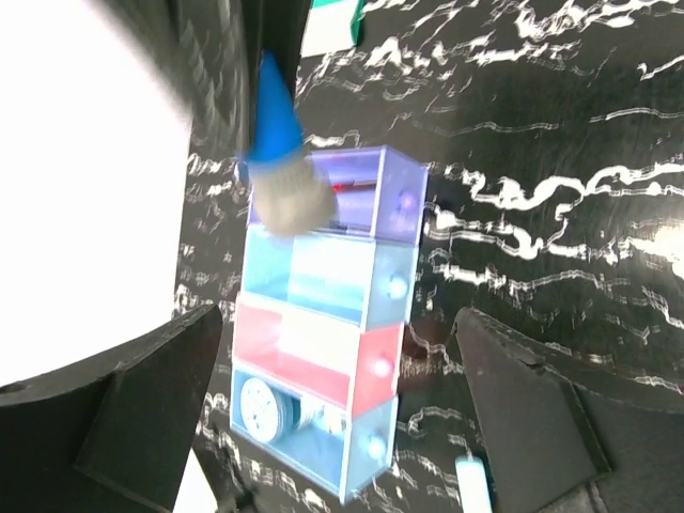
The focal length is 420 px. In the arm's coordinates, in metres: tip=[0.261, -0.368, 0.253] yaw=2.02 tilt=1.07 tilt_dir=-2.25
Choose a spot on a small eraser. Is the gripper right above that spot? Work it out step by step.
Small eraser: at (471, 476)
Spot straight below the gripper: (524, 297)
Offset right in the picture ≈ -0.040 m
Offset up in the picture ≈ -0.150 m
Picture right, in the arm's axes = (cos(yaw), sin(yaw)) = (cos(2.02), sin(2.02)) = (-0.434, 0.901)
Picture up, in the arm's axes = (-sin(yaw), cos(yaw)) = (-0.901, -0.434)
Move = offset right × picture right + offset up × picture up = -0.040 × (-0.434, 0.901) + (-0.150) × (-0.901, -0.434) = (0.153, 0.029) m
Goal = tip + move = (0.261, -0.368) + (0.153, 0.029) = (0.414, -0.339) m
Length of the move = √(0.153² + 0.029²) = 0.156 m
Lined up (within 0.02 m)? 0.156 ≥ 0.02, so no
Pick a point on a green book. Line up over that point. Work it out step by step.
Green book: at (333, 21)
Spot straight below the gripper: (524, 297)
Offset right in the picture ≈ -0.192 m
Offset up in the picture ≈ 0.298 m
Picture right, in the arm's axes = (cos(yaw), sin(yaw)) = (cos(2.02), sin(2.02)) = (-0.434, 0.901)
Picture up, in the arm's axes = (-sin(yaw), cos(yaw)) = (-0.901, -0.434)
Move = offset right × picture right + offset up × picture up = -0.192 × (-0.434, 0.901) + 0.298 × (-0.901, -0.434) = (-0.185, -0.302) m
Goal = tip + move = (0.261, -0.368) + (-0.185, -0.302) = (0.076, -0.670) m
Length of the move = √((-0.185)² + (-0.302)²) = 0.354 m
Lined up before the move (within 0.02 m)? 0.354 ≥ 0.02, so no
